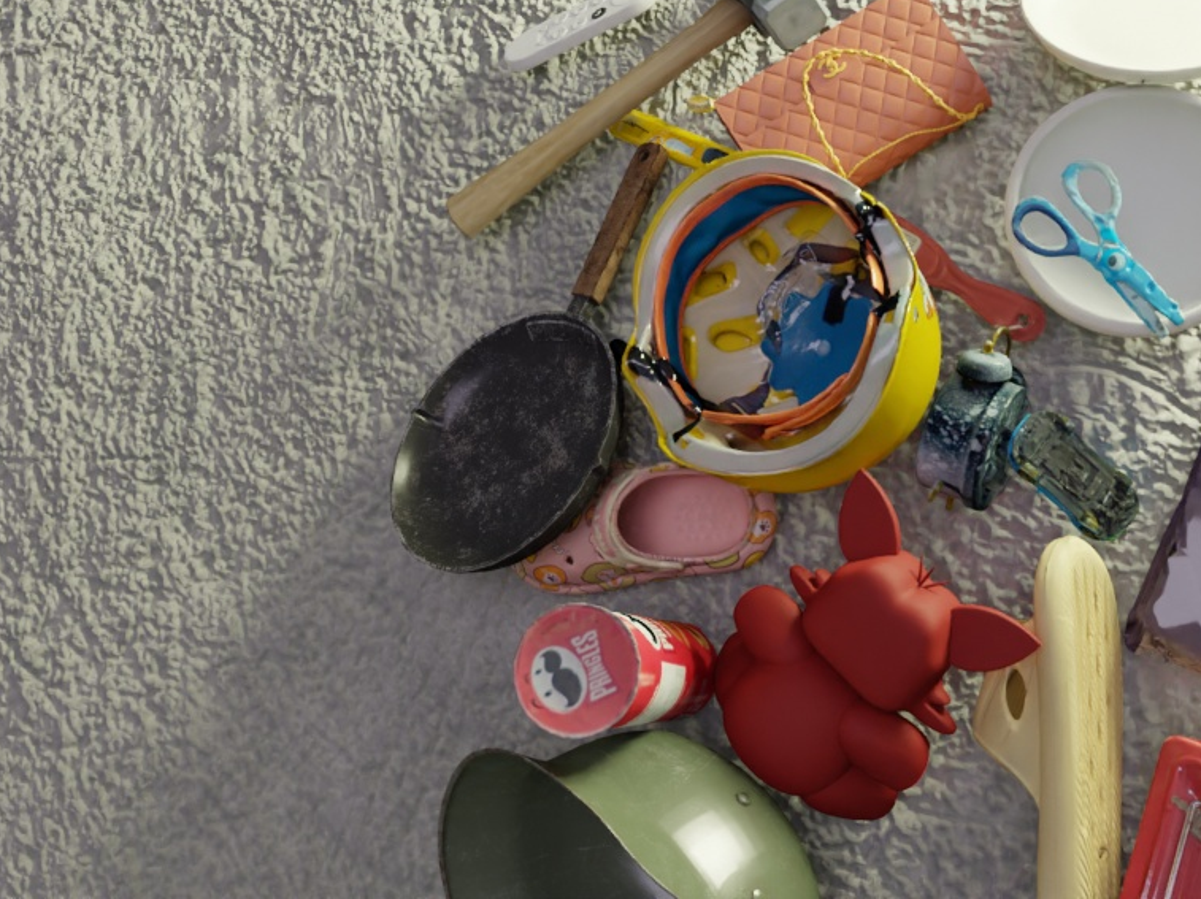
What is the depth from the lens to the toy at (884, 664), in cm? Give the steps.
Edges: (944, 584), (760, 781)
True size across the view ≈ 17.1 cm
Size in the image = √((944 − 760)² + (781 − 584)²) = 270 px
Focal length ≈ 1460 px
Distance = focal length × true size / size in the image = 1460 × 17.1 / 270 = 92.5 cm
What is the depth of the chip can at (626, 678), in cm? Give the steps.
Edges: (513, 671), (712, 671)
True size across the view ≈ 12.4 cm
Size in the image = 712 − 513 = 199 px
Distance = focal length × true size / size in the image = 1460 × 12.4 / 199 = 91.0 cm
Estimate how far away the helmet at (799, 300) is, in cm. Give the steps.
Edges: (780, 150), (780, 492)
True size across the view ≈ 23.2 cm
Size in the image = 492 − 150 = 342 px
Distance = focal length × true size / size in the image = 1460 × 23.2 / 342 = 99.0 cm
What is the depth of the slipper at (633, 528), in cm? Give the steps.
Edges: (517, 566), (777, 526)
True size across the view ≈ 18.2 cm
Size in the image = √((777 − 517)² + (566 − 526)²) = 263 px
Distance = focal length × true size / size in the image = 1460 × 18.2 / 263 = 101.0 cm
